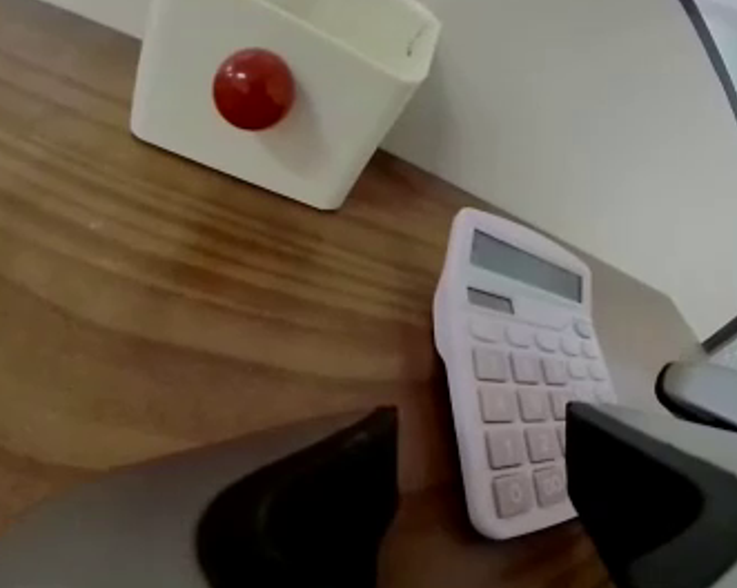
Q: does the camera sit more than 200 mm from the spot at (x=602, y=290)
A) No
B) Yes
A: B)
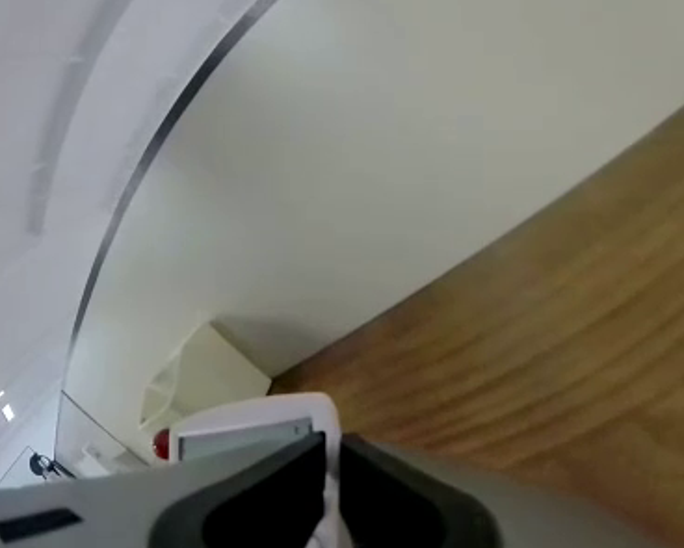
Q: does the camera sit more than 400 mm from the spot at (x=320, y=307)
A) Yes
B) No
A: B)
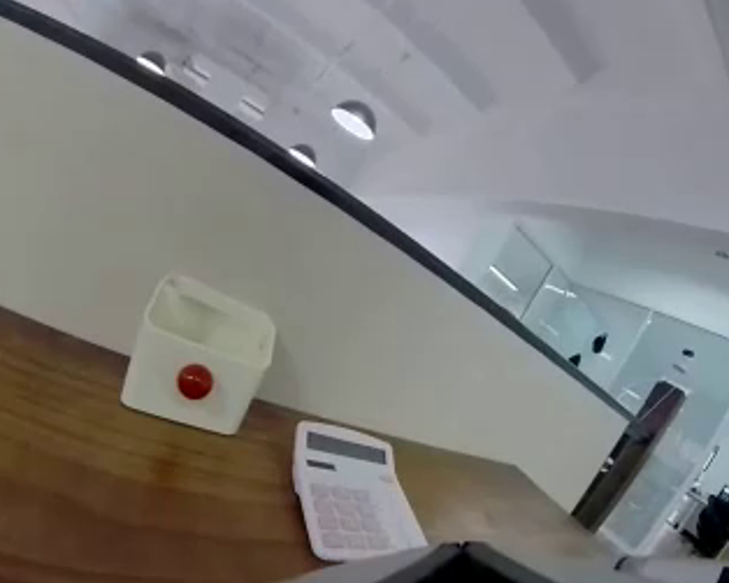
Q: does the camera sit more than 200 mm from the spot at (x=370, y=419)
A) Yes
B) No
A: A)
